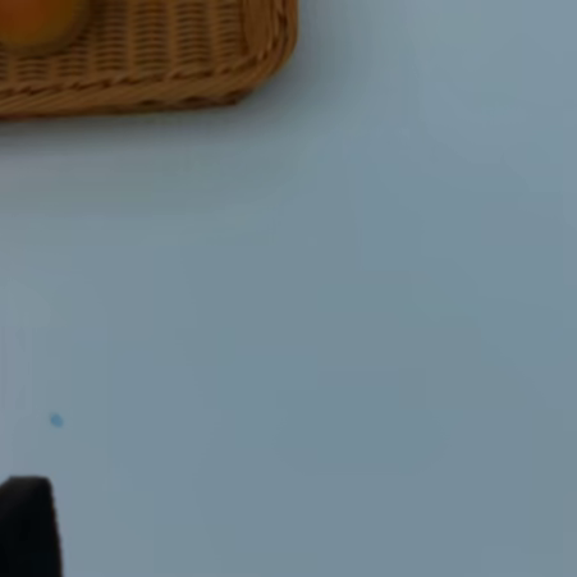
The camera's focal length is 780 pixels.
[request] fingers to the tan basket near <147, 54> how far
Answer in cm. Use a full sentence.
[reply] The gap between the jaw tips and the tan basket is about 40.2cm.
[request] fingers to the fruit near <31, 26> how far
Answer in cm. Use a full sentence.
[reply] The gap between the jaw tips and the fruit near <31, 26> is about 40.6cm.
